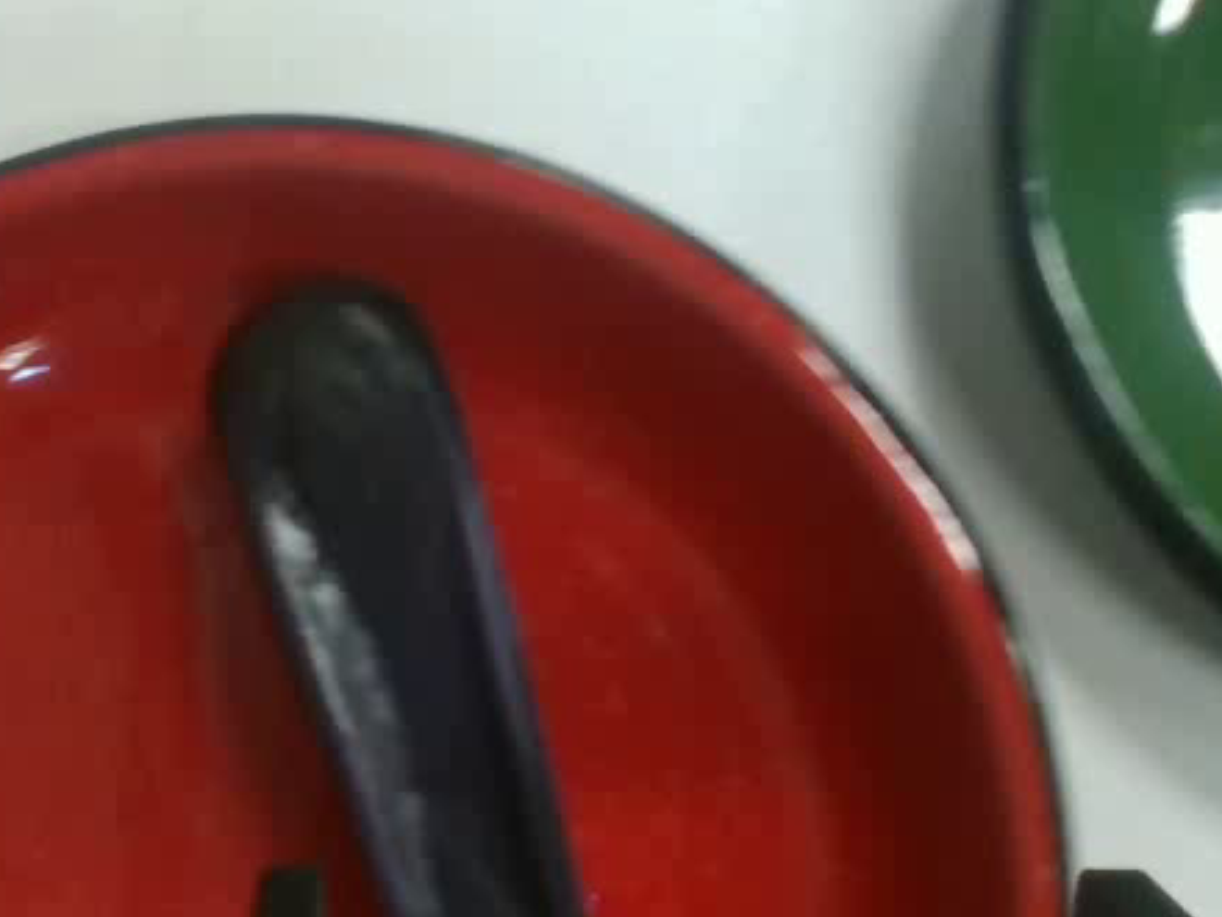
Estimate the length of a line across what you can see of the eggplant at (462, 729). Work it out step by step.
Physical span ≈ 3.1 cm
Endpoints: (338, 772), (535, 705)
Span in the image = √((535 - 338)² + (772 - 705)²) = 208 px
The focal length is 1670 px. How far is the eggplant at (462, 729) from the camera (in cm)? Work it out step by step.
Depth = focal length · physical span / span in the image = 1670 · 3.1 / 208 = 24.9 cm
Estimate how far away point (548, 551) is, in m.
0.28
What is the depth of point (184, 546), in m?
0.29
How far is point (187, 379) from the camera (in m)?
0.29
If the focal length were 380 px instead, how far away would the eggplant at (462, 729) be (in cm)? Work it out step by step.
Depth = focal length · physical span / span in the image = 380 · 3.1 / 208 = 5.7 cm
